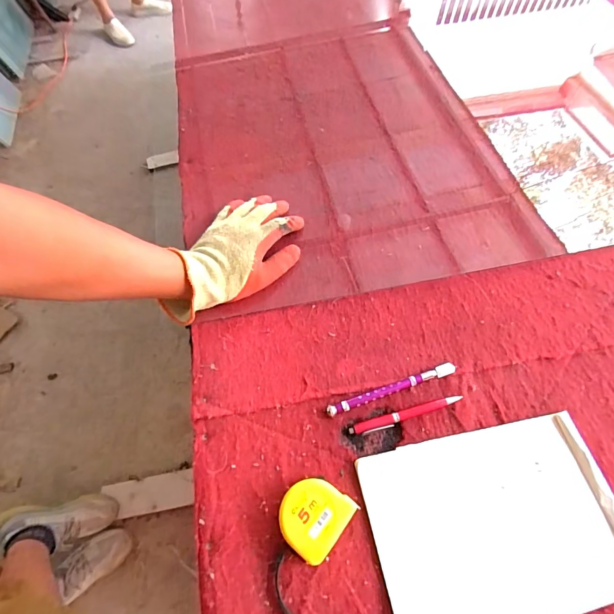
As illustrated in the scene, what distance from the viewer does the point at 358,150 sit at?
0.657 m

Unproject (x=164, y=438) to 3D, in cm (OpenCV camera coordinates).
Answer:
(-47.4, 43.9, 124.4)

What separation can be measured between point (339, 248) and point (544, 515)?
405 mm

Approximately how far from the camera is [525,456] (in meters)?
0.429

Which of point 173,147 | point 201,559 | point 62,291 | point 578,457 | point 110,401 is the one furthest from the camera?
point 173,147

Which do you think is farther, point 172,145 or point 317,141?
point 172,145

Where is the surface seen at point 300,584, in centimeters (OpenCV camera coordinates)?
(-0.7, 27.5, 37.0)

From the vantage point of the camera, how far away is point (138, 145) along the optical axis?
1.735 metres

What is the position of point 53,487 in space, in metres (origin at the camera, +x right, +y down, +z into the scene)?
(-0.802, 0.573, 1.185)

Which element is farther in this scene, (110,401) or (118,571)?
(110,401)

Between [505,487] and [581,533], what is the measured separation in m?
0.081

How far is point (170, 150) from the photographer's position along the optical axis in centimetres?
170.9

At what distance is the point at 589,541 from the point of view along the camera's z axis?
0.390 m

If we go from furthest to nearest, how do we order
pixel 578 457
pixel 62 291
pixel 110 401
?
pixel 110 401 → pixel 578 457 → pixel 62 291

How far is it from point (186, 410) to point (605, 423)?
3.769 ft

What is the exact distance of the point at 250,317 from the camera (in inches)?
20.02

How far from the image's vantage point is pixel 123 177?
5.849 ft

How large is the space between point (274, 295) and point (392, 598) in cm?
36.3

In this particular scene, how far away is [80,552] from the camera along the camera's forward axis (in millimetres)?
1053

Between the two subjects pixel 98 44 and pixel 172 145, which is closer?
pixel 172 145

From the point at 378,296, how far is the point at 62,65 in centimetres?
254.7

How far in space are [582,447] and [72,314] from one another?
5.220 feet

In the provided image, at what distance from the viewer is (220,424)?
1.451 feet
